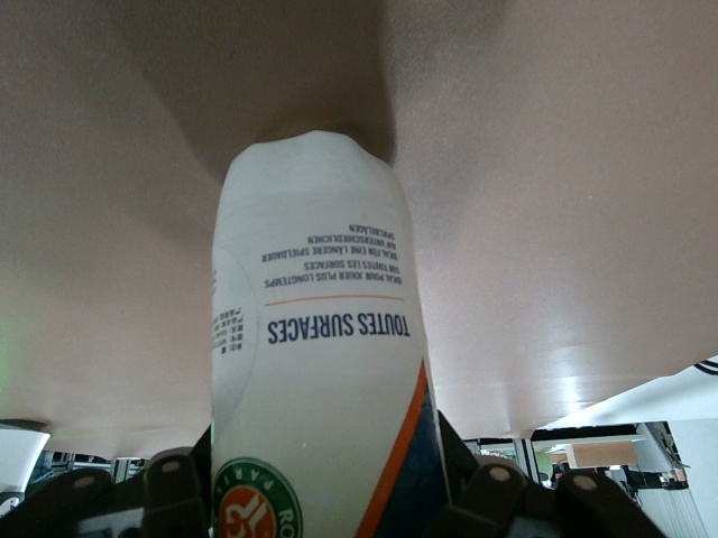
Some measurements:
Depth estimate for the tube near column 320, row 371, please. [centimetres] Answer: 10.4
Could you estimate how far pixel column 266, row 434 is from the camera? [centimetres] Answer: 10.1
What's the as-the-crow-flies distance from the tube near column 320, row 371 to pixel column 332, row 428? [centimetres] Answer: 1.3
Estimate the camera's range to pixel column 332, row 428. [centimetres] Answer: 10.1
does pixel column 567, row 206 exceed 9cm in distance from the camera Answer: Yes.
